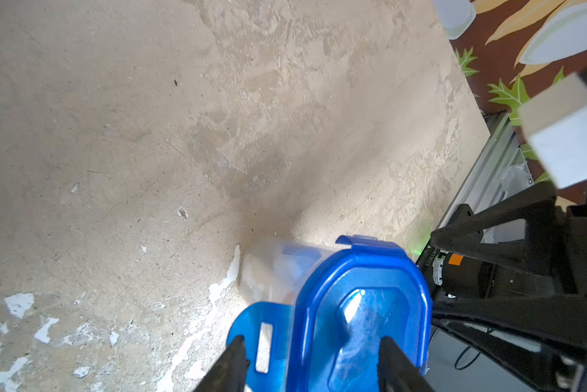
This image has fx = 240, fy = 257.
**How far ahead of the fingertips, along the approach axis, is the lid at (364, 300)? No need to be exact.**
Around 1 in to go.

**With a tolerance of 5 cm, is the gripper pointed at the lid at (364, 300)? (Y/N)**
Y.

